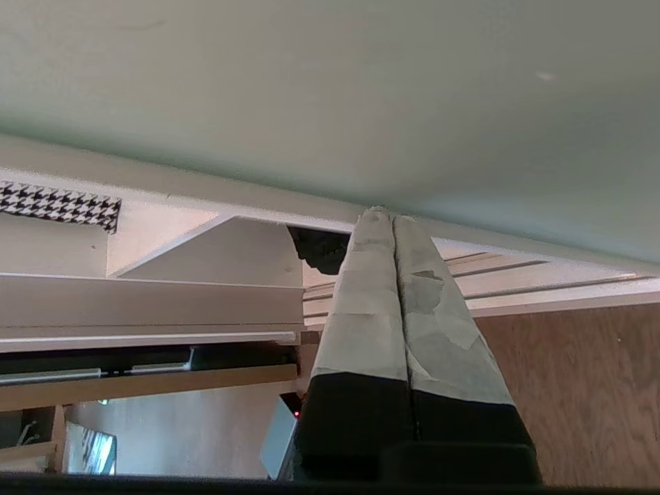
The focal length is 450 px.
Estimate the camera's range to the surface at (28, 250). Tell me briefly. About 814 mm.
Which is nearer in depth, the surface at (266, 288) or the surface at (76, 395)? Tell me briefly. The surface at (76, 395) is closer.
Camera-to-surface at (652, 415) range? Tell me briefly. Roughly 608 mm.
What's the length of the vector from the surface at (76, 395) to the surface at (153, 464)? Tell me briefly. Just about 1451 mm.
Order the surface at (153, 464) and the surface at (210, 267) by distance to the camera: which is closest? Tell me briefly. The surface at (210, 267) is closest.
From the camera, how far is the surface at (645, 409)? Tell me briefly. 615 mm, roughly.
